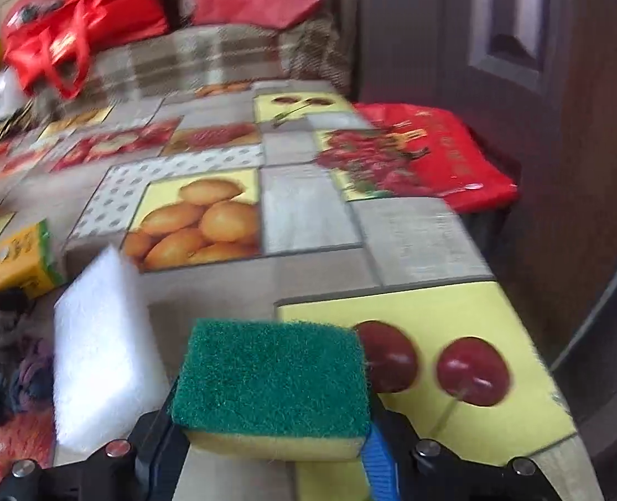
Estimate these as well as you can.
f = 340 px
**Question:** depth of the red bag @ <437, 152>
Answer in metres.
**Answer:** approx. 0.553 metres

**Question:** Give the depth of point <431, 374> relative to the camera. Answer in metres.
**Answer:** approx. 0.135 metres

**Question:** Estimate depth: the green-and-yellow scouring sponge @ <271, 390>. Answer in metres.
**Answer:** approx. 0.093 metres

